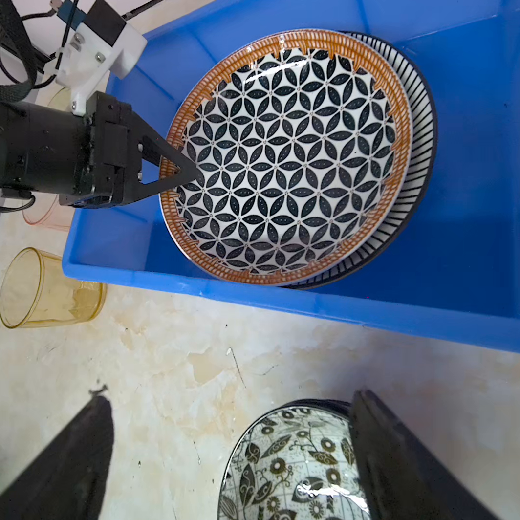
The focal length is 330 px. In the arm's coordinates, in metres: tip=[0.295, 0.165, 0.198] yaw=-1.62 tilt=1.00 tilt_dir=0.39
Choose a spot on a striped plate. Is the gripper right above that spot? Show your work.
Striped plate: at (421, 147)
Spot straight below the gripper: (366, 384)
Offset right in the image ≈ 0.067 m
Offset up in the image ≈ 0.130 m
Image right, in the arm's axes = (cos(yaw), sin(yaw)) = (cos(-1.62), sin(-1.62)) = (-0.049, -0.999)
Image up, in the arm's axes = (-sin(yaw), cos(yaw)) = (0.999, -0.049)
Move = offset right * image right + offset up * image up = 0.067 * (-0.049, -0.999) + 0.130 * (0.999, -0.049) = (0.127, -0.073) m
Target = tip + move = (0.295, 0.165) + (0.127, -0.073) = (0.422, 0.092) m
Distance to move = sqrt(0.127^2 + (-0.073)^2) = 0.146 m
Lined up (within 0.02 m)? 0.146 >= 0.02, so no
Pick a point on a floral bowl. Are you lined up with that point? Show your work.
Floral bowl: at (293, 467)
Spot straight below the gripper: (366, 384)
Offset right in the image ≈ -0.040 m
Offset up in the image ≈ -0.042 m
Image right, in the arm's axes = (cos(yaw), sin(yaw)) = (cos(-1.62), sin(-1.62)) = (-0.049, -0.999)
Image up, in the arm's axes = (-sin(yaw), cos(yaw)) = (0.999, -0.049)
Move = offset right * image right + offset up * image up = -0.040 * (-0.049, -0.999) + (-0.042) * (0.999, -0.049) = (-0.040, 0.042) m
Target = tip + move = (0.295, 0.165) + (-0.040, 0.042) = (0.255, 0.207) m
Distance to move = sqrt((-0.040)^2 + 0.042^2) = 0.058 m
Lined up (within 0.02 m)? 0.058 >= 0.02, so no
